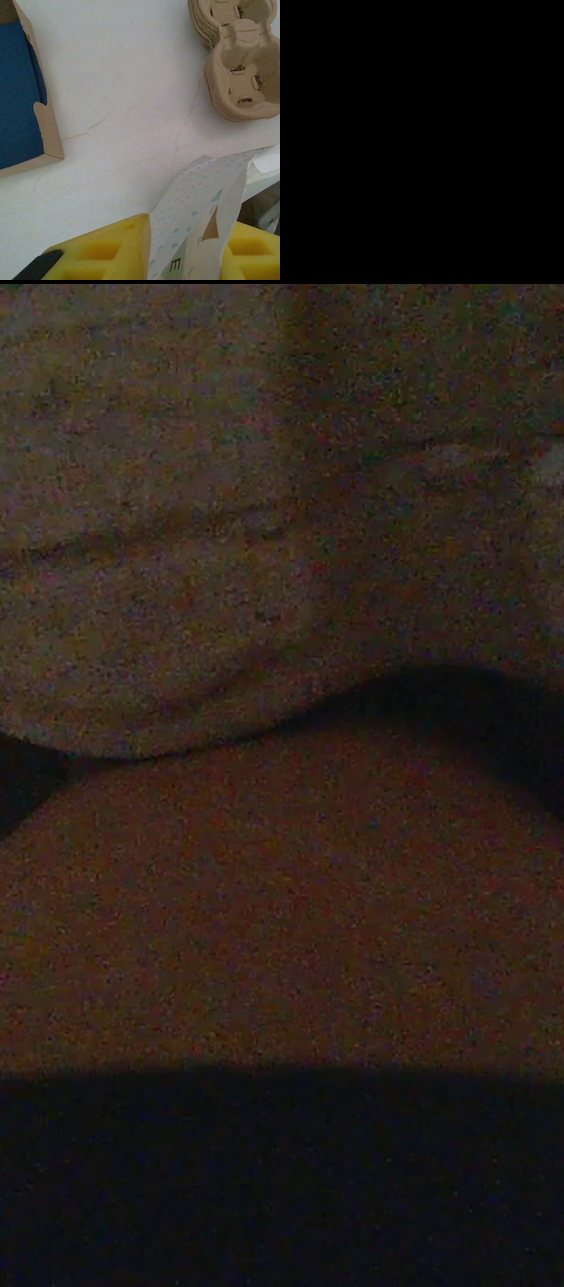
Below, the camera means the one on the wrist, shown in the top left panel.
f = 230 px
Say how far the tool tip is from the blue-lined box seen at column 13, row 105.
The gap between the jaw tips and the blue-lined box seen at column 13, row 105 is about 0.299 meters.
